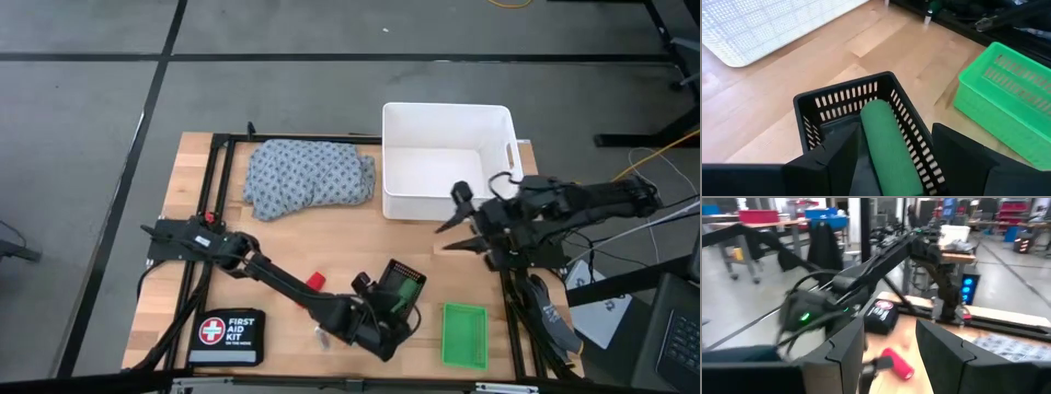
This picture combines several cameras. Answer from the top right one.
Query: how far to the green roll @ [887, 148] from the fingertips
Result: Roughly 0.080 metres.
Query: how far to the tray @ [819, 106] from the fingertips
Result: Roughly 0.121 metres.
